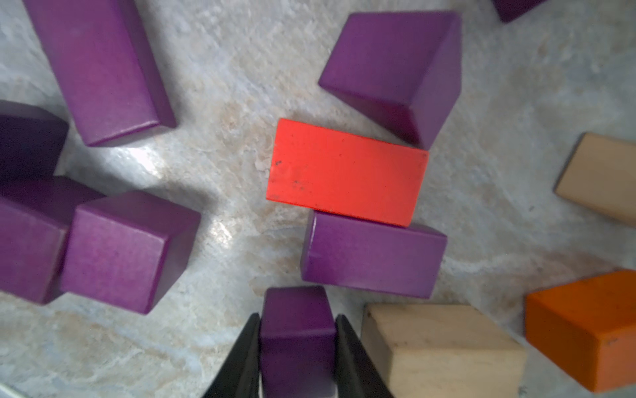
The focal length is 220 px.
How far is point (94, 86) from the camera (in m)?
0.07
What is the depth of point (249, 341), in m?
0.08
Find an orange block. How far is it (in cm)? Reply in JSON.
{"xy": [334, 171], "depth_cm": 8.4}
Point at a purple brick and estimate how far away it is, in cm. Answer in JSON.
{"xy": [392, 71], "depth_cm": 7.5}
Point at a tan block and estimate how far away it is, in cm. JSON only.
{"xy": [438, 350], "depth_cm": 8.9}
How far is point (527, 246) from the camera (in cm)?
11.4
